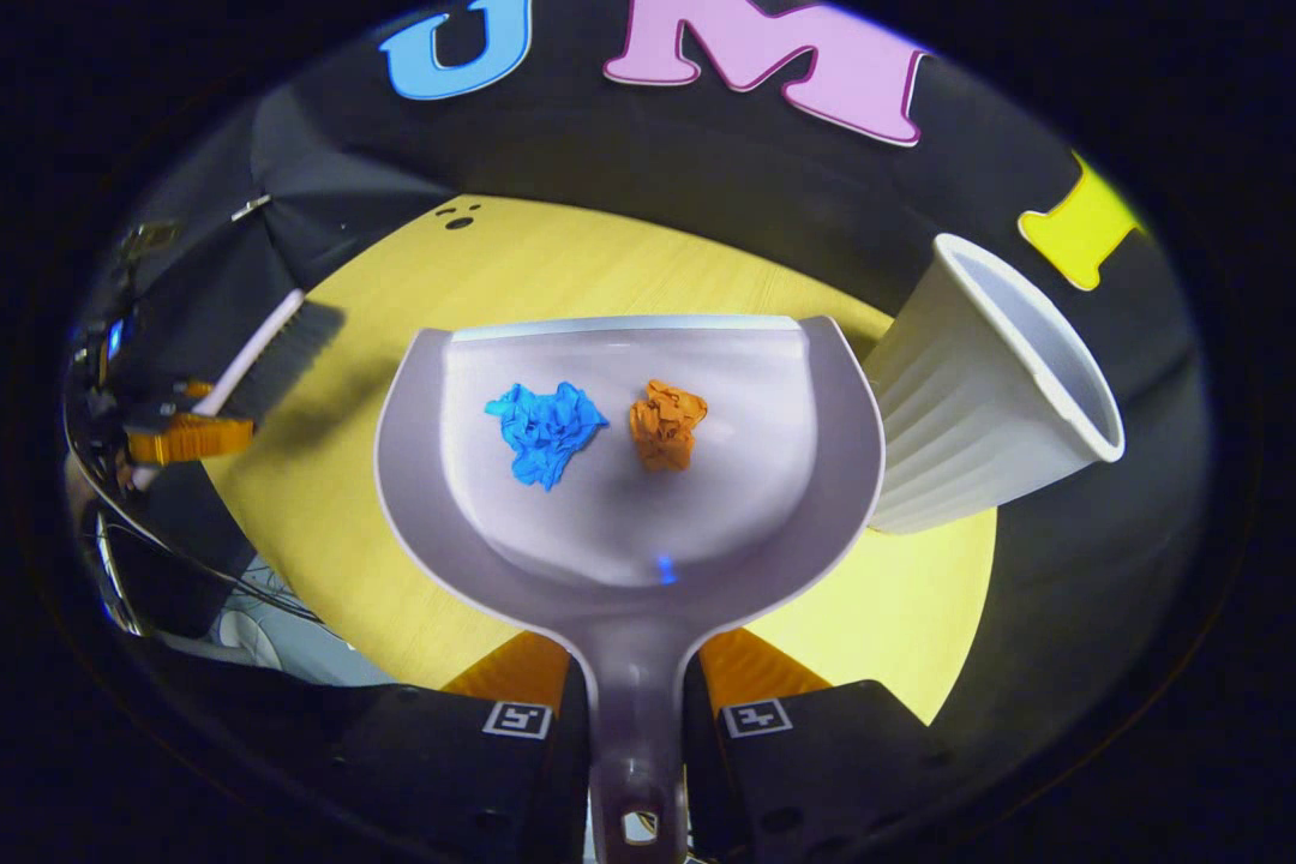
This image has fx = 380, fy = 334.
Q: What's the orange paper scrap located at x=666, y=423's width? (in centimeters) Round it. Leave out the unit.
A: 3
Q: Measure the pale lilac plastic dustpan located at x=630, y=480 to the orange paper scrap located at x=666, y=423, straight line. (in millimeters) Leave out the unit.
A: 31
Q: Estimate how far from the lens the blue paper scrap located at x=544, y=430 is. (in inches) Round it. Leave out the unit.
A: 6
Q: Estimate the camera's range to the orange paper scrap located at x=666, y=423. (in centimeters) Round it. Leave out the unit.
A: 16
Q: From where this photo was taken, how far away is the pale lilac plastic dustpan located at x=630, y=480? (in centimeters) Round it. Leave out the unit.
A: 16
